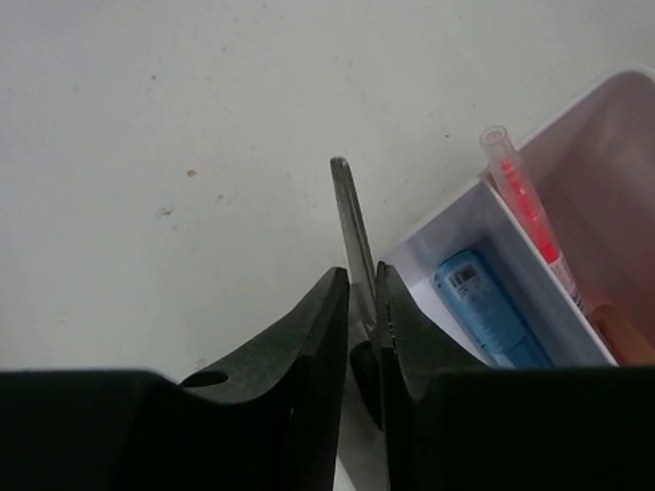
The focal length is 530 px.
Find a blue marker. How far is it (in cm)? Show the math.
Location: (472, 292)
Opposite edges: (468, 334), (512, 304)
Apparent size = √((512 − 468)² + (334 − 304)²) = 53 px
Actual size ≈ 2.5 cm
Distance from the camera = focal length × actual size ÷ apparent size = 530 × 2.5 ÷ 53 = 25.0 cm
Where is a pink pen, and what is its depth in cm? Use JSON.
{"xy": [516, 189], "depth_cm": 15.3}
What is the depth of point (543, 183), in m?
0.248
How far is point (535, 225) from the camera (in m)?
0.159
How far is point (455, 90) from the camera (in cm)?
28.5
